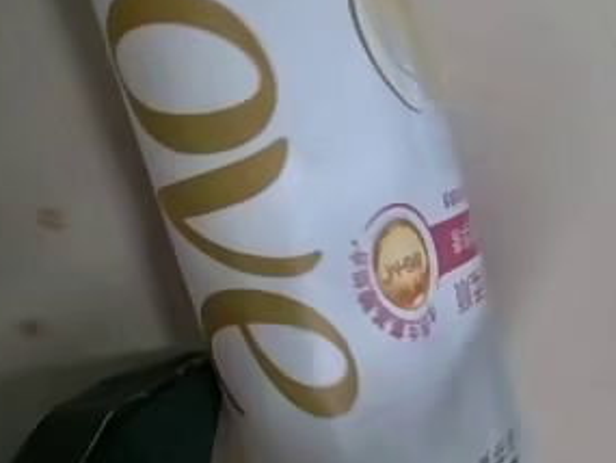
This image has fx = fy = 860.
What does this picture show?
A close-up of a white package with large gold letters and a round gold emblem, with a dark object at the lower left and a pale background.
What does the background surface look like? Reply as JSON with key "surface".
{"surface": "plain, pale greyish-beige, with a couple of small brownish spots on the left"}
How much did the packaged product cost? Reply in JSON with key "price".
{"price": "can't tell from the photo"}
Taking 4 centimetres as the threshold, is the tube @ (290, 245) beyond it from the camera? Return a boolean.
True
